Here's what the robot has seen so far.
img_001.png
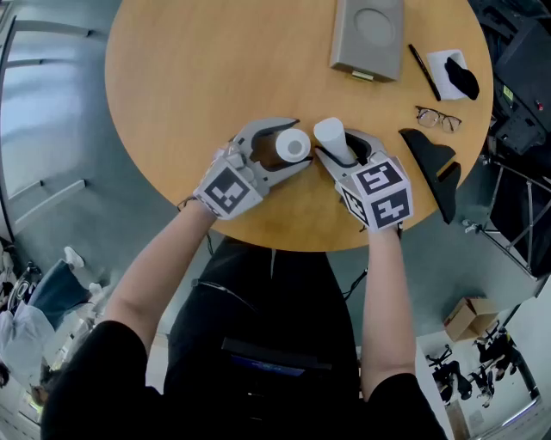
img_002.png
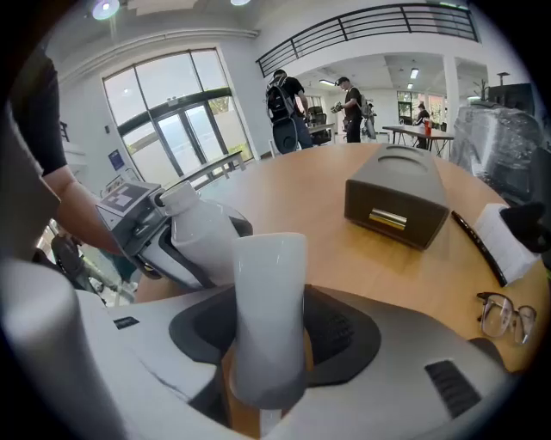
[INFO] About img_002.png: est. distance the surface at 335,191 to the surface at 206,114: 5.6 m
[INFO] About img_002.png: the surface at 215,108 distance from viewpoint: 3.7 m
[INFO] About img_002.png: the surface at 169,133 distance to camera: 3.0 m
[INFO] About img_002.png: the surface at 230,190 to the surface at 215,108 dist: 5.5 m
